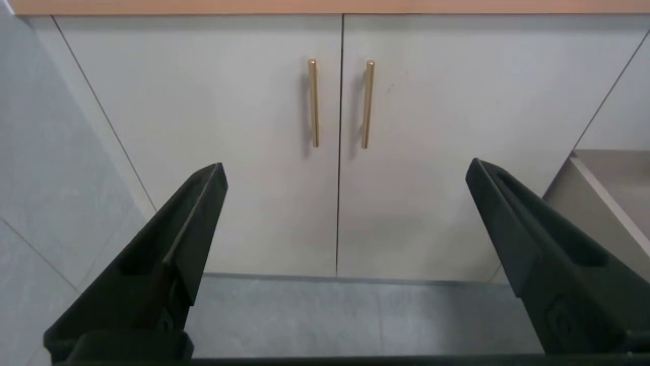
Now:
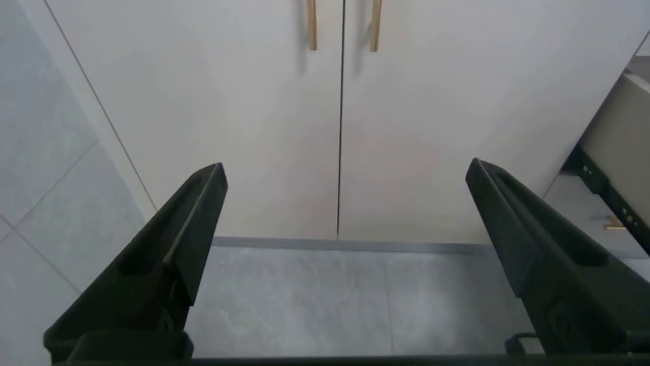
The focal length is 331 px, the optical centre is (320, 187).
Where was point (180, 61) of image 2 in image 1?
[205, 148]
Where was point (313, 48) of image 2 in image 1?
[315, 145]
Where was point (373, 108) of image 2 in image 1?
[365, 182]
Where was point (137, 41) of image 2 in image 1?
[170, 133]
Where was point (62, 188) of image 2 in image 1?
[106, 249]
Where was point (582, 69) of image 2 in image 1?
[535, 156]
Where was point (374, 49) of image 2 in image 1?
[365, 146]
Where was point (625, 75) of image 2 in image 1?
[570, 159]
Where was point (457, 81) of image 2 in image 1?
[434, 164]
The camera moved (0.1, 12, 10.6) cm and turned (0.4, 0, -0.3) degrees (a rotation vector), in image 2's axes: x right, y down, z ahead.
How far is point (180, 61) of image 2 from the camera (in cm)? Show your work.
In image 1: (205, 148)
Lens distortion: small
With the camera's turn undone = (205, 148) rotated by (-0.4, 0, 0.3) degrees = (205, 150)
Disparity in y = 150 - 61 = 89 px
Pixels from centre = 150 - 187 = -37 px
Depth = (focal length * move down - pixels from centre * move ahead) / disparity = (331 * 12 - (-37) * 10.6) / 89 = (3972 - (-392.2)) / 89 = 4364.2 / 89 = 49.0 cm
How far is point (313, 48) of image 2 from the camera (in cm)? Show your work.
In image 1: (315, 145)
Lens distortion: small
With the camera's turn undone = (315, 145) rotated by (-0.4, 0, 0.3) degrees = (315, 147)
Disparity in y = 147 - 48 = 99 px
Pixels from centre = 147 - 187 = -40 px
Depth = (focal length * move down - pixels from centre * move ahead) / disparity = (331 * 12 - (-40) * 10.6) / 99 = (3972 - (-424)) / 99 = 4396 / 99 = 44.4 cm
